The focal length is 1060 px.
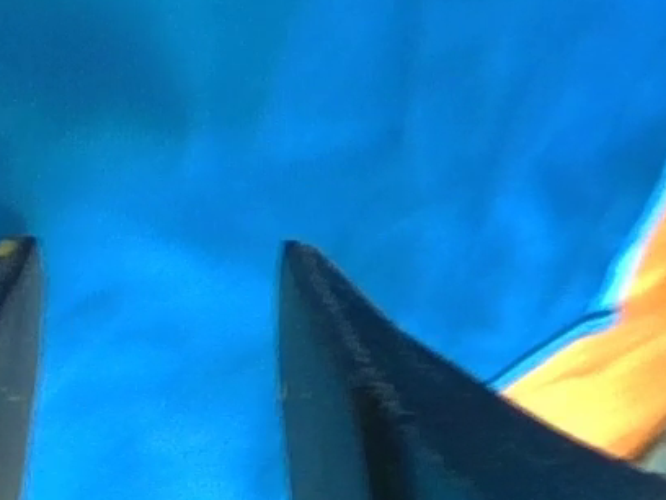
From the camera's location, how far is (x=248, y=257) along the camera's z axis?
0.192 m

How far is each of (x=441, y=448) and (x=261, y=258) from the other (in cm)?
11.5

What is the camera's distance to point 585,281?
30.3 centimetres

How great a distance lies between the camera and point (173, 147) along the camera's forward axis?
0.513ft

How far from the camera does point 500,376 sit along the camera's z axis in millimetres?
311

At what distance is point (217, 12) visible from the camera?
0.142 m

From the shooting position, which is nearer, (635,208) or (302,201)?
(302,201)

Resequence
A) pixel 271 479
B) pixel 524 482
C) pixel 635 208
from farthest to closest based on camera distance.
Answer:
1. pixel 635 208
2. pixel 271 479
3. pixel 524 482

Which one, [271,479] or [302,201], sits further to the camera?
[271,479]

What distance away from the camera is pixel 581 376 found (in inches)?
15.12

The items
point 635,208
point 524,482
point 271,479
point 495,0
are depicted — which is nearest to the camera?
point 524,482

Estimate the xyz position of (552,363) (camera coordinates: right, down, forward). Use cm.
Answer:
(6.6, 3.4, 35.2)

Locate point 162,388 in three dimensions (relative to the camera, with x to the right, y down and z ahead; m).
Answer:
(-0.033, 0.026, 0.204)

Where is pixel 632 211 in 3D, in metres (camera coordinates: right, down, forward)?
(0.076, -0.011, 0.292)

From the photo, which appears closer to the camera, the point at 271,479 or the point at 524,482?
the point at 524,482

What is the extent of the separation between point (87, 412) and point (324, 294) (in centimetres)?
8.9

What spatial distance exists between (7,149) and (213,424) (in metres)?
0.107

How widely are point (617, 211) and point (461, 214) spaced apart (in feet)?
0.225

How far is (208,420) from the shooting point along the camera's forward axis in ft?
0.741

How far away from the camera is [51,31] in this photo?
12.6 centimetres

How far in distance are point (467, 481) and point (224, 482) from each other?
0.614ft

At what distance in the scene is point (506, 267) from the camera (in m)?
0.269

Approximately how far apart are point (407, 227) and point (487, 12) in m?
0.053
